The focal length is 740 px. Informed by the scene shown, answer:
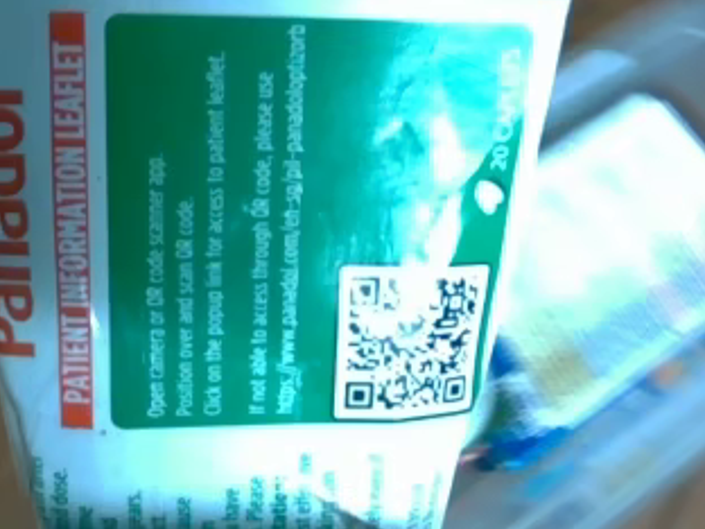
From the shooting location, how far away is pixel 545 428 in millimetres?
351

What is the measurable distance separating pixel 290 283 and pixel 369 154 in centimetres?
1.2

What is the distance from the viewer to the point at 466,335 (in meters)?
0.067

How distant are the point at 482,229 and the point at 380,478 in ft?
0.079

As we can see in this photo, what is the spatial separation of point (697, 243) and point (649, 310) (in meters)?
0.049

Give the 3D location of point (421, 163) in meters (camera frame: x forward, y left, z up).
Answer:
(0.063, -0.005, 0.008)

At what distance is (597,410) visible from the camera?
1.183 ft

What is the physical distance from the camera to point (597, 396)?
0.363 meters

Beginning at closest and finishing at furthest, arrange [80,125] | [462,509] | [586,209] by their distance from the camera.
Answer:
[80,125], [462,509], [586,209]

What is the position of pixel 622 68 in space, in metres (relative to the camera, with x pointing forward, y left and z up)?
(0.434, -0.142, 0.104)

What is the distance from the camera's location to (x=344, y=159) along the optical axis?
0.062m

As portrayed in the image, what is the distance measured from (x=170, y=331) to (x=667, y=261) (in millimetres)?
377

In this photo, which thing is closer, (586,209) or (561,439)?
(561,439)

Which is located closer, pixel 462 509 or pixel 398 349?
pixel 398 349

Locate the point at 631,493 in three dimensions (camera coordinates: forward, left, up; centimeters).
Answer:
(35.1, -12.4, -10.4)

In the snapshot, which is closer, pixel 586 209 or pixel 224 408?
pixel 224 408

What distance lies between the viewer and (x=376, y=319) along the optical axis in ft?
0.213

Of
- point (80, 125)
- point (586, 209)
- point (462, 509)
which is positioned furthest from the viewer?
point (586, 209)

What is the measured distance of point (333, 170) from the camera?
62 mm

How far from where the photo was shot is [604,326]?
14.83 inches

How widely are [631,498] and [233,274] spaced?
335mm

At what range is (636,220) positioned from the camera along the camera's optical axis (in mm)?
402

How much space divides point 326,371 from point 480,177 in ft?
0.069
